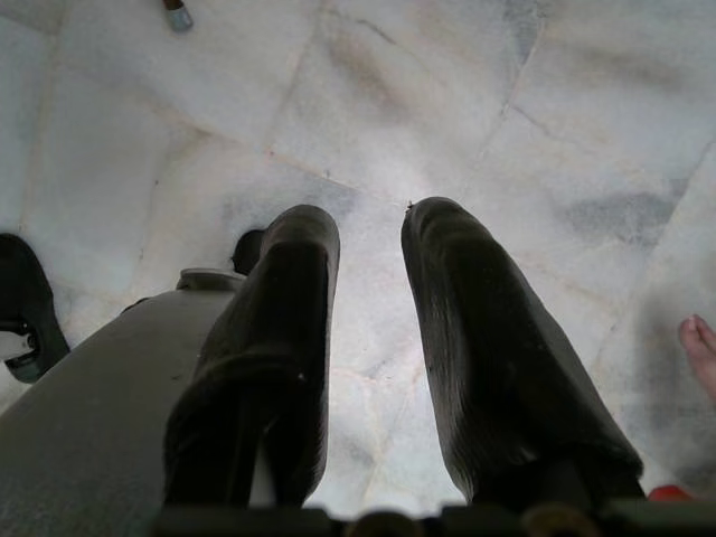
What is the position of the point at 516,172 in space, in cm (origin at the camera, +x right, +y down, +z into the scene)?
(22.4, -12.9, 64.3)

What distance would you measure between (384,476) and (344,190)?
1.391 feet

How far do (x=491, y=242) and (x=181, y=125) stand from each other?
0.580 m

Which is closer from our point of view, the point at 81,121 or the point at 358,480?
the point at 81,121

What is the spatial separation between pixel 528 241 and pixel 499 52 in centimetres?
26.4

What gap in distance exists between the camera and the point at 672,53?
0.636 meters

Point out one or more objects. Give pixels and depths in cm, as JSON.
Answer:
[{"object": "tiled floor", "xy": [425, 100], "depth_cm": 61.0}]

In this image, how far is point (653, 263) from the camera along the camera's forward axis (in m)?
0.690

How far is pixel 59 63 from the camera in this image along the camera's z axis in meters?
0.544

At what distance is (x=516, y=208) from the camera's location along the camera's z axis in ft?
2.134

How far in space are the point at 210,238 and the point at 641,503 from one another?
59.5 centimetres

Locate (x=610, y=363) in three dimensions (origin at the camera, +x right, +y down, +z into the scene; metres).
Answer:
(0.392, 0.155, 0.703)

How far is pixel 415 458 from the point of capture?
2.214 feet

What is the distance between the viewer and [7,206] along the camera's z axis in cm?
55.5

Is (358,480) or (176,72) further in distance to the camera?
(358,480)

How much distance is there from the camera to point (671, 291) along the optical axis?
0.700m

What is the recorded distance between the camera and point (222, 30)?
56.5 centimetres
